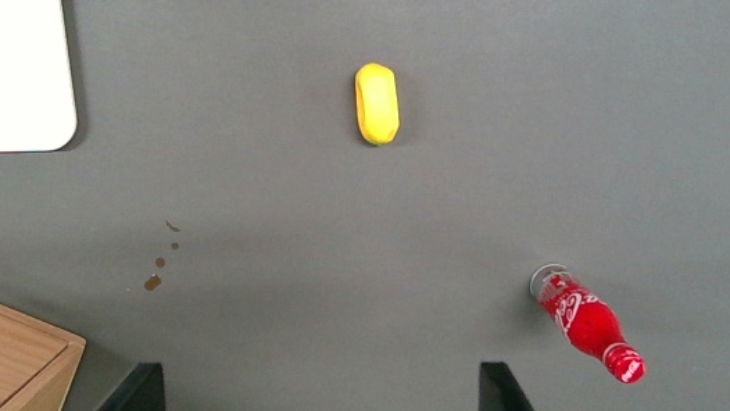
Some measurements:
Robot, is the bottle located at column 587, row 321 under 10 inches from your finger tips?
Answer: no
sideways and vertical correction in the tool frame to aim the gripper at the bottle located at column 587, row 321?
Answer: right by 9.0 inches, down by 4.4 inches
